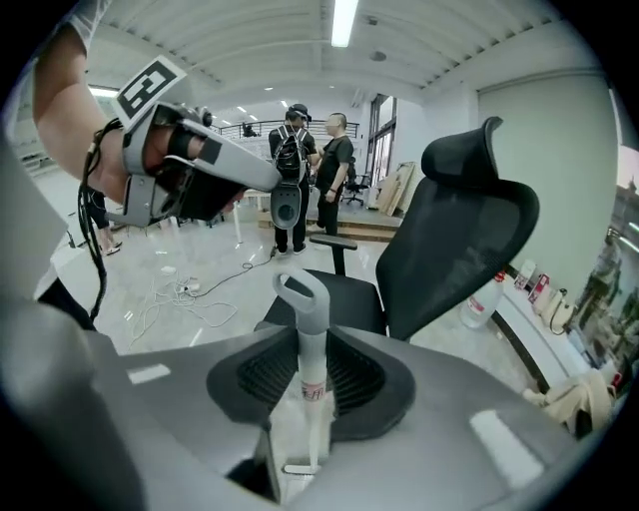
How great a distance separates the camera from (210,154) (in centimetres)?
9.0

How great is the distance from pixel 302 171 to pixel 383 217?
223.8 cm

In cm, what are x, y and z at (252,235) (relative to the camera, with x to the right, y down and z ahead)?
(-109.8, -29.3, 242.2)

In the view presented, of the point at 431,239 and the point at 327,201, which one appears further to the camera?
the point at 327,201

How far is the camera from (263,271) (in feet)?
5.163

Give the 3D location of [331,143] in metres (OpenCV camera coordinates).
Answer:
(0.163, -1.205, 1.447)

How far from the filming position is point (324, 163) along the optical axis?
4.900ft

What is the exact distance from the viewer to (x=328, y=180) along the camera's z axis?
1572 millimetres

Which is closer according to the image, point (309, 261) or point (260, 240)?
point (309, 261)

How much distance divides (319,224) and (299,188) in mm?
1032

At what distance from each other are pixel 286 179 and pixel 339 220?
4.727 ft

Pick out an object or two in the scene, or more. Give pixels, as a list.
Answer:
- small label (312, 392)
- broom (303, 298)

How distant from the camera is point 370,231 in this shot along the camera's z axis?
2584 millimetres

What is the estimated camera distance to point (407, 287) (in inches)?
16.44

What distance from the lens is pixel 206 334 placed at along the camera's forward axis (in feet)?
2.812

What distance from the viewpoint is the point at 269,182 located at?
0.420 ft

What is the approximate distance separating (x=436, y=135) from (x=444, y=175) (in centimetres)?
269.5

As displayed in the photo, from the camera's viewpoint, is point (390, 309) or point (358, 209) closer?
point (390, 309)
